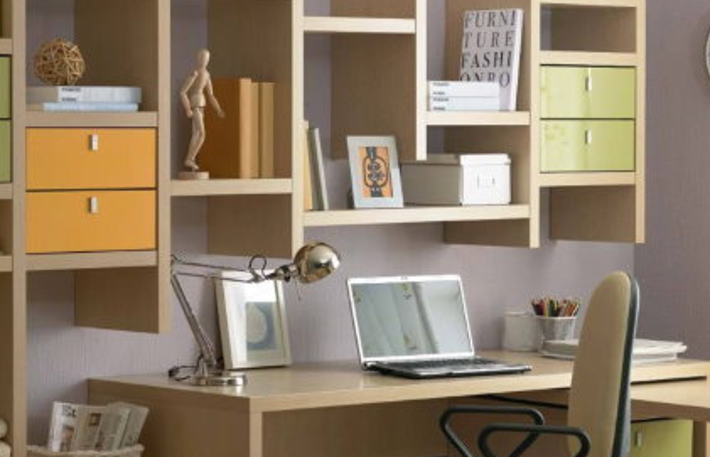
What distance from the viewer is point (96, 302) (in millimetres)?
5101

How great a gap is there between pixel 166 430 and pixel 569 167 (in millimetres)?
1404

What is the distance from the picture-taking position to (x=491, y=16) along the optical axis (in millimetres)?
5620

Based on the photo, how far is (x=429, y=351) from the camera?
5.55m

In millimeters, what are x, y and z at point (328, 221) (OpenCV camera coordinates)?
(-67, -17, 5275)

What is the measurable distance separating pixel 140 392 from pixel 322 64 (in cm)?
106

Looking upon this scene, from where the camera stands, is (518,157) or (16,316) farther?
(518,157)

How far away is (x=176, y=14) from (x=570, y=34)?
1.31 meters

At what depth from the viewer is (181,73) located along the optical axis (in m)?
5.29

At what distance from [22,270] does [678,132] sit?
228cm

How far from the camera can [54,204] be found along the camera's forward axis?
475 cm

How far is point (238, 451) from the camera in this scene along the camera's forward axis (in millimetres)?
4767

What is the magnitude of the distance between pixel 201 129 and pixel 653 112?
1.75 metres

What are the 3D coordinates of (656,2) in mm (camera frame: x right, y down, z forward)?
(893, -670, 6232)

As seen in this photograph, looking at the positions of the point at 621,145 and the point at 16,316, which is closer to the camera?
the point at 16,316

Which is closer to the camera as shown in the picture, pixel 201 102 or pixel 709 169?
pixel 201 102

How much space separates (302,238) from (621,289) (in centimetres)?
105

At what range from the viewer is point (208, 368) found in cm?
510

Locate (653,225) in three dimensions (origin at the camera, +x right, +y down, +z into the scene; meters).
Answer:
(0.89, -0.01, 6.30)

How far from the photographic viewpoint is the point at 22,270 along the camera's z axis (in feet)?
15.4

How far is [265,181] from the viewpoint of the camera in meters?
5.07
